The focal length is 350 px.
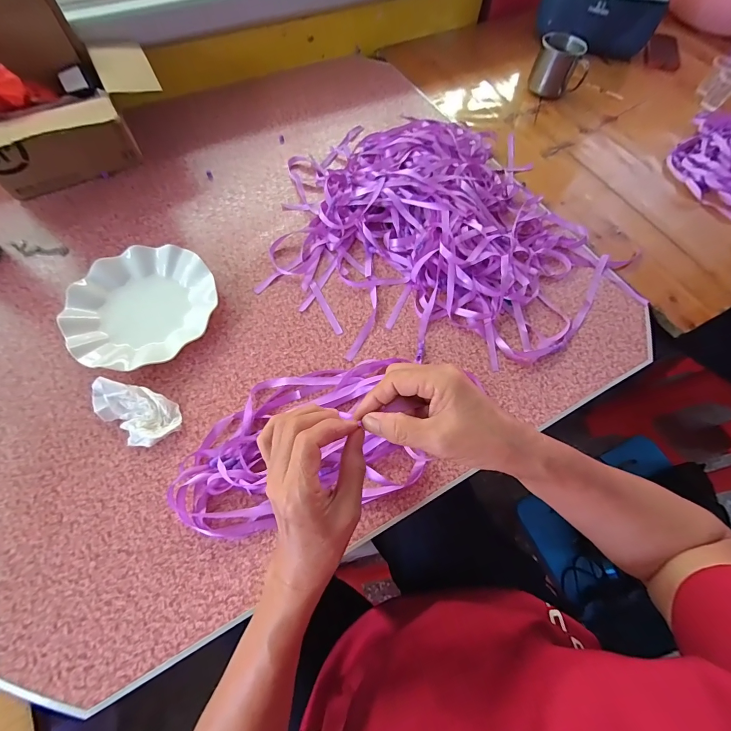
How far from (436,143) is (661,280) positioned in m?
0.409

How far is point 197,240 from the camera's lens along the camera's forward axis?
52.5 cm

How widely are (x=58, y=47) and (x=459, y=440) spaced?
2.576ft

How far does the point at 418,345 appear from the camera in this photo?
0.463 metres

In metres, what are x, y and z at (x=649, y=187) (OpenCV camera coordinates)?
(0.496, -0.312, 0.617)

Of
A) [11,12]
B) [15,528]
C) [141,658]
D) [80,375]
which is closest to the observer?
[141,658]

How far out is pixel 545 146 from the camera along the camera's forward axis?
2.142 ft

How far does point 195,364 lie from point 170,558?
0.707 feet

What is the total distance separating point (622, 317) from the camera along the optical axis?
19.50 inches

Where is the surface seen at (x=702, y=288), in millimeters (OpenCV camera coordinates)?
(498, -115, 522)

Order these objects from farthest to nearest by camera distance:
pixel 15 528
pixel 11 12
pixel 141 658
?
pixel 11 12
pixel 15 528
pixel 141 658

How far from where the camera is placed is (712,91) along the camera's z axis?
0.732 metres

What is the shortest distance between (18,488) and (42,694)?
189 millimetres

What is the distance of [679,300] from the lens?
510mm

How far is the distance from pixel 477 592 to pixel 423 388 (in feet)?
1.082

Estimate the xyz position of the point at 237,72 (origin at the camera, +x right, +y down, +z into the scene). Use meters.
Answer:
(-0.252, -0.578, 0.695)

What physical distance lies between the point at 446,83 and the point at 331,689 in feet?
3.436

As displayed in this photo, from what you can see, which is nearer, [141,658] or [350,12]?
[141,658]

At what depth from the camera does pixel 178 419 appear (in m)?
0.411

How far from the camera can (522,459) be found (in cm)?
26.0

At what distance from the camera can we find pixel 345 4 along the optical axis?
68.2cm

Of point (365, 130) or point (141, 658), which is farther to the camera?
point (365, 130)
